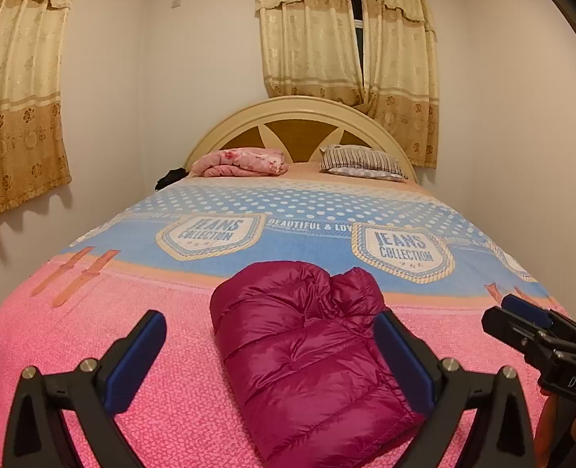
What's the camera's distance to the spot at 440,78?
1491 millimetres.
The spot at 397,244 — depth?
699 millimetres.
what is distance of the spot at 90,186 to the camera
1324 millimetres.
Tell me how far into the scene the spot at 92,261 sits, measured from the camera.
506 millimetres.
Is the spot at 363,195 more distant from the camera than 500 millimetres? Yes or no?
Yes.
Are the camera and the spot at 248,293 less than 520 millimetres apart? Yes or no?
Yes.
Tell me the distance from the camera to the spot at 414,75.
1503 millimetres.
